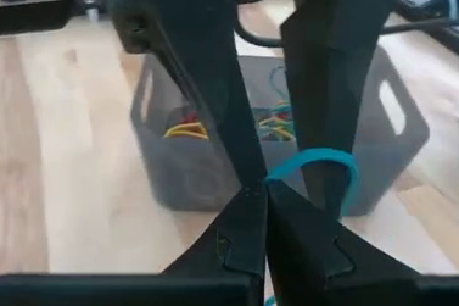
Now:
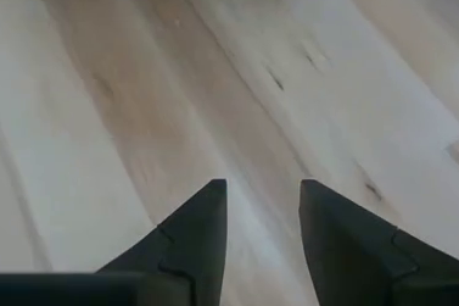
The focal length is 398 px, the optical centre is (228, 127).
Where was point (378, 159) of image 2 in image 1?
out of view
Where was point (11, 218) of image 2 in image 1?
out of view
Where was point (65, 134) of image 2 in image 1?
out of view
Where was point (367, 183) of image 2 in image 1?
out of view
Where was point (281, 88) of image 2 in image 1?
out of view
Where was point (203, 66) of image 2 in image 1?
hidden
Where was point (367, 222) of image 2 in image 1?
on the gripper
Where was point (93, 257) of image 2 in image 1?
out of view
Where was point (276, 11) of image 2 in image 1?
hidden
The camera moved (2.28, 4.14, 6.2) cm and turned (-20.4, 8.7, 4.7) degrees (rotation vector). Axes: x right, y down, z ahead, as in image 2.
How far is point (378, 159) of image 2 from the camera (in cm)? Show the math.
Match in image 1: out of view, so can't triangulate
Depth by eye: about 20.7 cm
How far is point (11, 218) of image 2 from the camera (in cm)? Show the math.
Match in image 1: out of view, so can't triangulate
Depth by eye: about 16.8 cm
